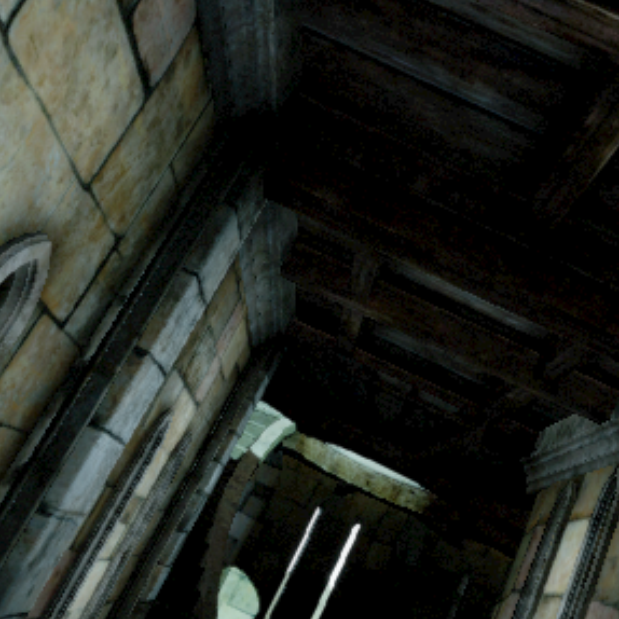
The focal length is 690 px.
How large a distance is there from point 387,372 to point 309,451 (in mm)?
5548

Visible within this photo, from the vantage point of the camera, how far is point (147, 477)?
531cm

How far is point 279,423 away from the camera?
12060 mm

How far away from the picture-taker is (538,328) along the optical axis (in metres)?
5.11

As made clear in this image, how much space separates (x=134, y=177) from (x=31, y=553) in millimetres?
1730

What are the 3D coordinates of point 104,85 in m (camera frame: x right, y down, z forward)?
(-0.69, -0.75, 2.49)

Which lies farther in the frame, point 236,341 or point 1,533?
point 236,341

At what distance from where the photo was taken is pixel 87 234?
2810 mm

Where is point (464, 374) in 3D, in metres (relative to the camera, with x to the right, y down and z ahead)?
(1.53, 0.66, 6.62)

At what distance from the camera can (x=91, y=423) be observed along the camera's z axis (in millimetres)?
3315

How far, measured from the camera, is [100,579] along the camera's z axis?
5.29 meters

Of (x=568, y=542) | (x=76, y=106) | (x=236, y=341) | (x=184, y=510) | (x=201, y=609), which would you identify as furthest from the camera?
(x=201, y=609)

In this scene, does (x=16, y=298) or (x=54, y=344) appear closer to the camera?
(x=16, y=298)

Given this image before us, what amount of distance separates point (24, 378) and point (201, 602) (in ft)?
23.8

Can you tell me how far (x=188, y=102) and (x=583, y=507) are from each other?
4.33 m

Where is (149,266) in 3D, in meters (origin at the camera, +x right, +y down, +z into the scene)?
(-0.77, -0.19, 3.50)

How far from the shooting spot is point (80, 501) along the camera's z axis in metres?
3.46

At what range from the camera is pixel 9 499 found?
3077mm

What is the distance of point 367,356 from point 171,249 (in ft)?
13.2

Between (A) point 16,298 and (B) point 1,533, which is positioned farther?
(B) point 1,533

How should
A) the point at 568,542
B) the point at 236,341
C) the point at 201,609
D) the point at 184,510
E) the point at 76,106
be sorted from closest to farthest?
1. the point at 76,106
2. the point at 568,542
3. the point at 236,341
4. the point at 184,510
5. the point at 201,609

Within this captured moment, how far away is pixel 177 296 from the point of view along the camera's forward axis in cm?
357

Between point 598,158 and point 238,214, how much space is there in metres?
1.86
